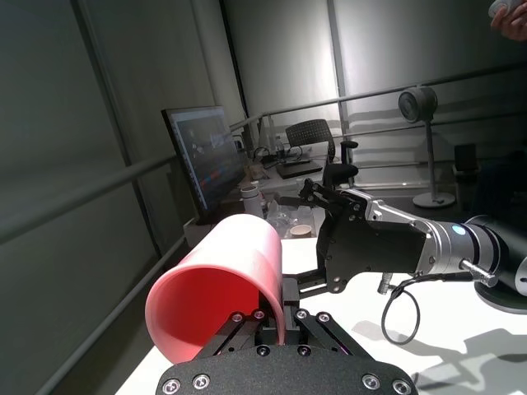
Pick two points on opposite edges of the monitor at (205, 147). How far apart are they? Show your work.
Physical span ≈ 36.2 cm
Opposite edges: (191, 108), (224, 197)
Apparent span = sqrt((224 - 191)^2 + (197 - 108)^2) = 95 px
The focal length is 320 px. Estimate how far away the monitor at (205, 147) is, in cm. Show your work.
Distance from the camera = focal length * physical span / apparent span = 320 * 36.2 / 95 = 121.9 cm
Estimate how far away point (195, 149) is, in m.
1.13
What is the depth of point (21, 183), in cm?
89.6
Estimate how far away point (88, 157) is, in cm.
115.6
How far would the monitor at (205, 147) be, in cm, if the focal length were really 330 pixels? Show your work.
Distance from the camera = focal length * physical span / apparent span = 330 * 36.2 / 95 = 125.7 cm
